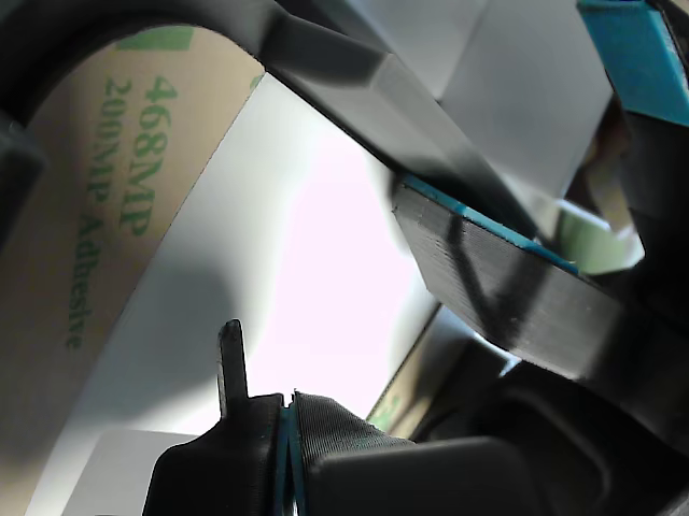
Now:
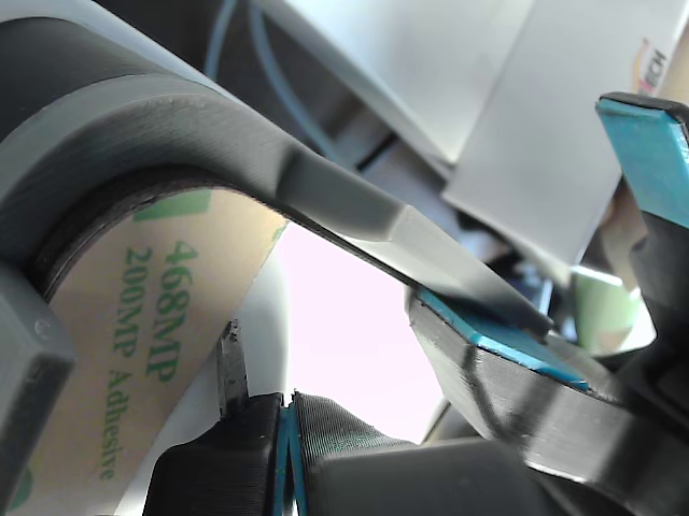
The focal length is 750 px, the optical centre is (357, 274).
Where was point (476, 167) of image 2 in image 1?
[458, 104]
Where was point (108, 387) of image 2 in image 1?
[78, 235]
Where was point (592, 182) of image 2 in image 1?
[575, 117]
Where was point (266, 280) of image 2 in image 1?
[246, 135]
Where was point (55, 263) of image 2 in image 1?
[34, 92]
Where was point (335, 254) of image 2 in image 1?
[316, 119]
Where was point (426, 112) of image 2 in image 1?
[408, 47]
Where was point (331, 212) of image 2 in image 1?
[313, 66]
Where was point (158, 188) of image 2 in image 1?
[142, 21]
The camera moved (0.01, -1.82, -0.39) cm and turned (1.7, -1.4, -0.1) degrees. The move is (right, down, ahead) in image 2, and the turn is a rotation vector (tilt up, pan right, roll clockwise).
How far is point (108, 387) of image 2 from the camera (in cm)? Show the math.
In image 1: (78, 235)
Lens distortion: too large to triangulate
Depth by eye ≈ 9.6 cm
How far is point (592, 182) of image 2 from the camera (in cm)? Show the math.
In image 1: (575, 117)
Lens distortion: too large to triangulate
Depth by eye ≈ 29.4 cm
